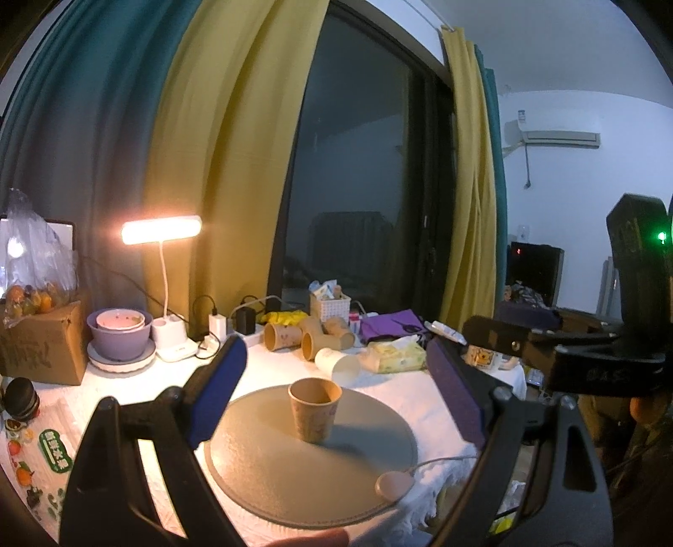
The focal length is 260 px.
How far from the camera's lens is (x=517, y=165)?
1.608 metres

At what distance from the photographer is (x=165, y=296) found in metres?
0.506

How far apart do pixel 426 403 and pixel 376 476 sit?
21.5cm

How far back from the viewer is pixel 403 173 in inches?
47.31

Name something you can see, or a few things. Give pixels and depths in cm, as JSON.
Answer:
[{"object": "round grey mat", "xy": [269, 476], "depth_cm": 23.7}, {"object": "brown paper cup", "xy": [314, 408], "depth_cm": 29.6}]

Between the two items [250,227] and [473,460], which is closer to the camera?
[473,460]

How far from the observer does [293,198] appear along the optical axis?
0.782 metres

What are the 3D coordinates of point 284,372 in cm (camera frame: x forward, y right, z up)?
(52.2, -10.1, -22.1)

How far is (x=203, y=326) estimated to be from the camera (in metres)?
0.591

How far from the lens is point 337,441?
32.0 centimetres

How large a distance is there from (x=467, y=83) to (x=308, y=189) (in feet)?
3.811

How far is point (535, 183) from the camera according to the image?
150.5 centimetres

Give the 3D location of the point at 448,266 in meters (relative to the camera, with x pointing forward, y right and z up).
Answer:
(1.184, 0.579, 0.022)

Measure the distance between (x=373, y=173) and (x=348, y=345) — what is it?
72.7 cm

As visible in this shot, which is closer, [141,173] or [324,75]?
[141,173]

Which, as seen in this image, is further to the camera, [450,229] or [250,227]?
[450,229]

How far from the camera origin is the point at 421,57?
1.017m

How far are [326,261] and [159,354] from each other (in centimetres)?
63.2
